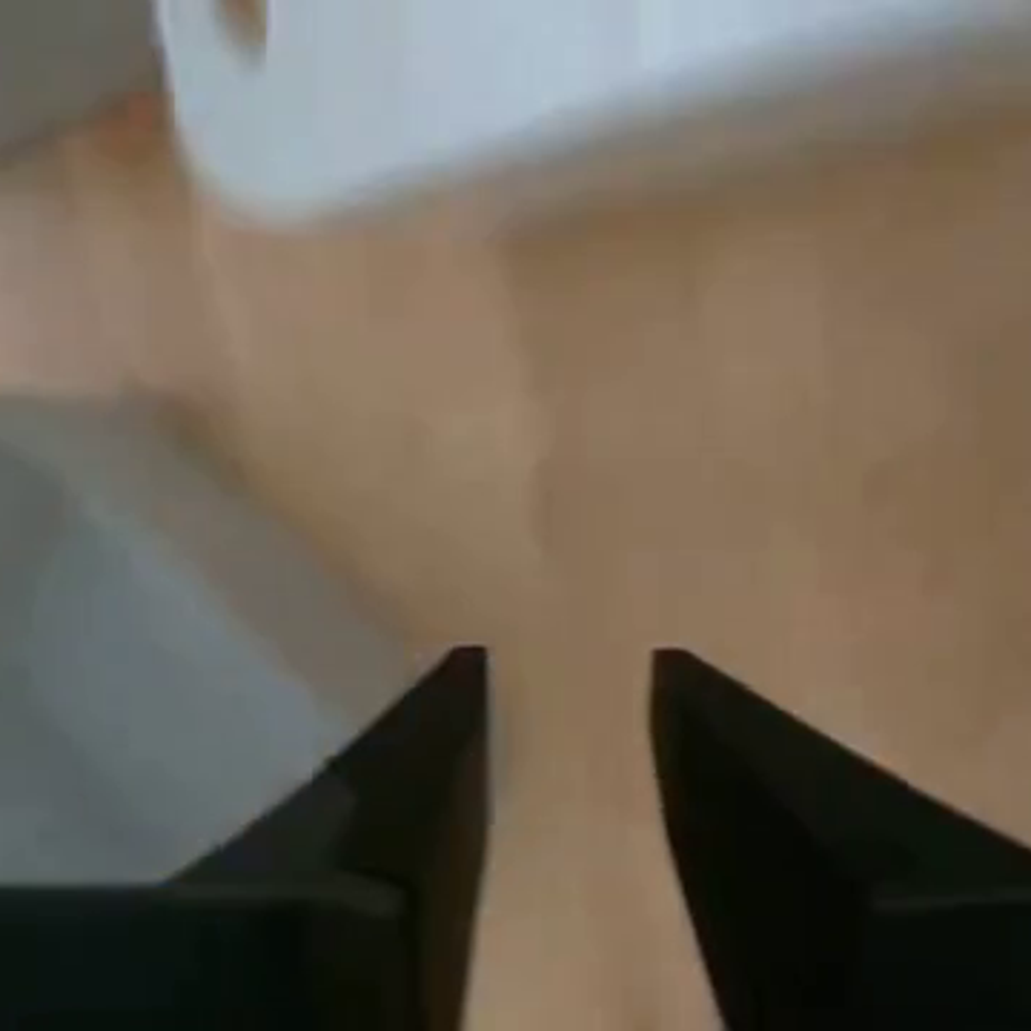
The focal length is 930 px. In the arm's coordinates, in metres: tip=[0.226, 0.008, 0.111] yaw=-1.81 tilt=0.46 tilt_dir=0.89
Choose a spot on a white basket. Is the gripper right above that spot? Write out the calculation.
White basket: at (104, 671)
Spot straight below the gripper: (760, 527)
Offset right in the picture ≈ -0.225 m
Offset up in the picture ≈ -0.066 m
Picture right, in the arm's axes = (cos(yaw), sin(yaw)) = (cos(-1.81), sin(-1.81)) = (-0.237, -0.972)
Picture up, in the arm's axes = (-sin(yaw), cos(yaw)) = (0.972, -0.237)
Move = offset right · picture right + offset up · picture up = -0.225 · (-0.237, -0.972) + (-0.066) · (0.972, -0.237) = (-0.011, 0.234) m
New position = tip + move = (0.226, 0.008) + (-0.011, 0.234) = (0.215, 0.242) m
Distance to move = √((-0.011)² + 0.234²) = 0.234 m
Lined up (within 0.02 m)? 0.234 ≥ 0.02, so no
